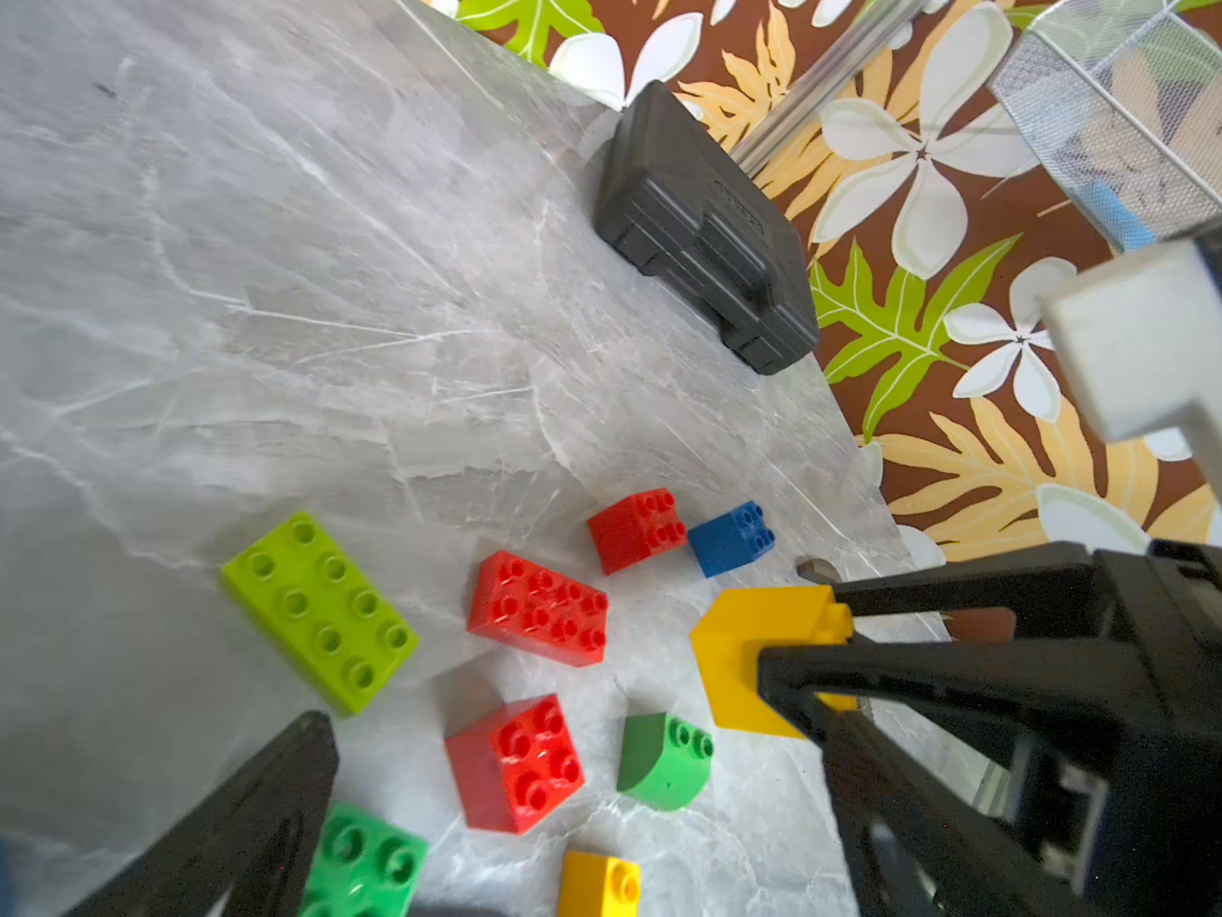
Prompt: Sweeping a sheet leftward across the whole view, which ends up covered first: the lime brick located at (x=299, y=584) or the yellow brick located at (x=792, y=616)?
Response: the yellow brick

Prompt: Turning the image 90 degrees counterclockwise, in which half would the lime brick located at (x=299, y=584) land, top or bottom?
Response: bottom

